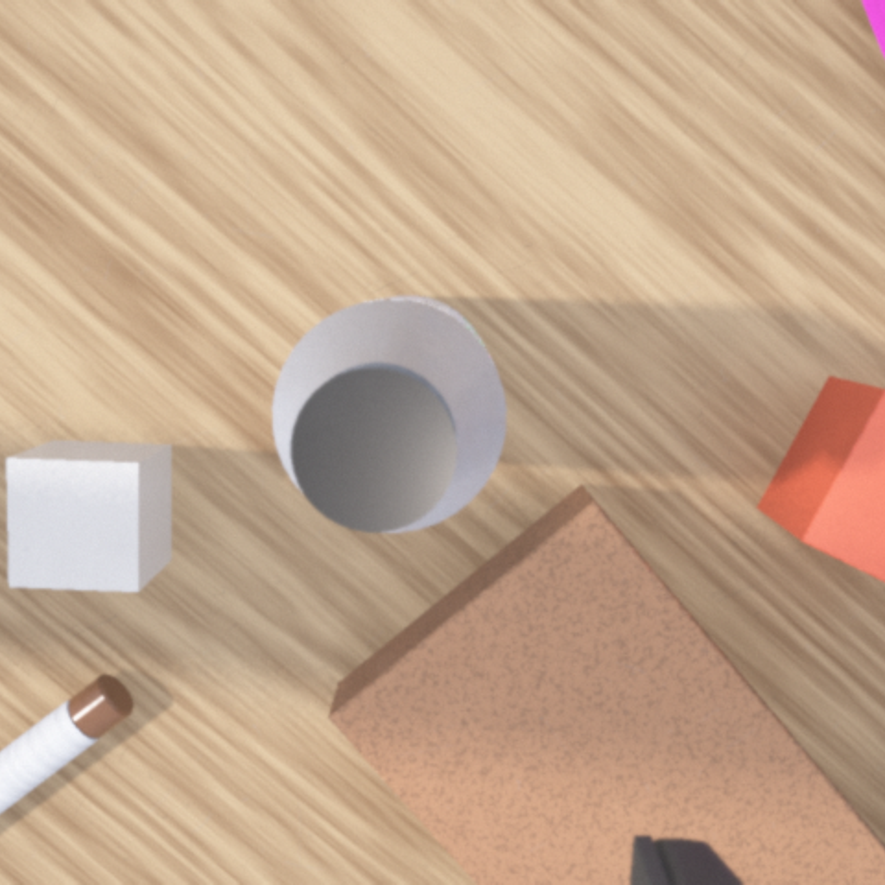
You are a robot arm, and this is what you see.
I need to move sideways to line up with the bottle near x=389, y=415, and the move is 0.01 m right.
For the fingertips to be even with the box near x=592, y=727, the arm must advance 0.20 m.
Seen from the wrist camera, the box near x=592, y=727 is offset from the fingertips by 0.07 m right.
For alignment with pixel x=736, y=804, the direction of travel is right.
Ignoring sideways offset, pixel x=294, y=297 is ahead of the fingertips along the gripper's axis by 0.26 m.
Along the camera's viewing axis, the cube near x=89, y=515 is 0.33 m out.
